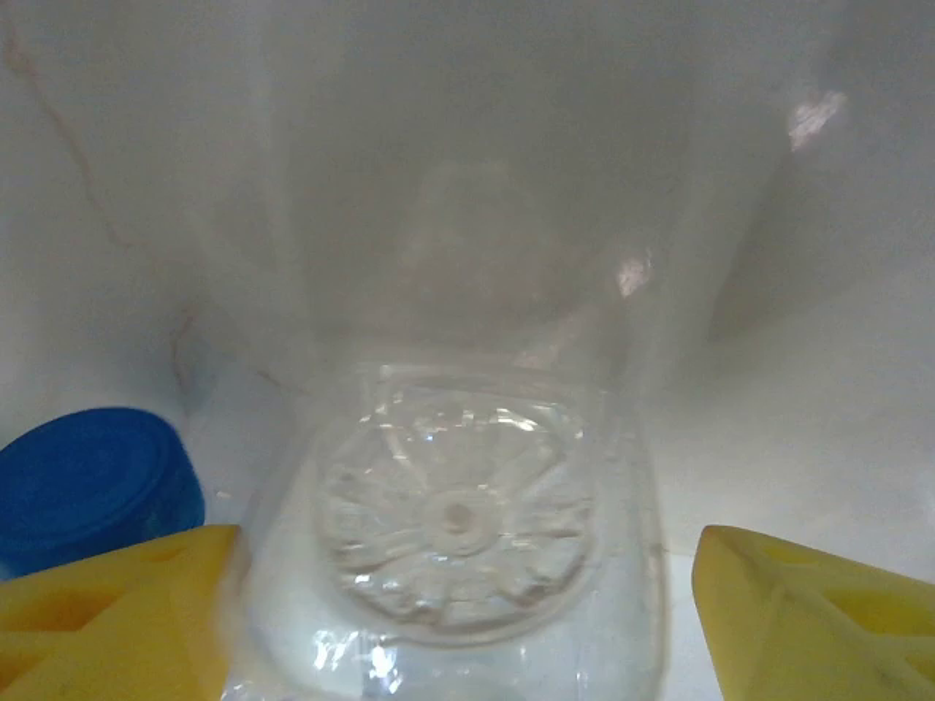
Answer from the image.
offset fingertips→the blue cap located at (x=92, y=487), gripper frame, all three axes
No need to be exact.
left by 60mm; up by 13mm; forward by 1mm
